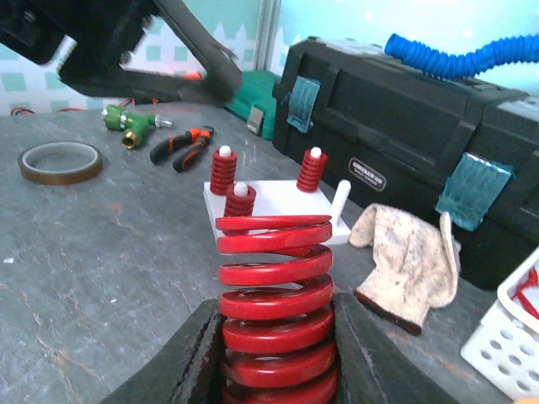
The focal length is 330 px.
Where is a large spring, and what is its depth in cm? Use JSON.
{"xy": [280, 359], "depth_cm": 7.7}
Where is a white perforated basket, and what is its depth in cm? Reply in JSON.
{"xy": [502, 348], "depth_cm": 25.2}
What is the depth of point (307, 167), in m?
0.423
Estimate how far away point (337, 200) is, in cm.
36.9
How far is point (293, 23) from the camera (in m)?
0.709
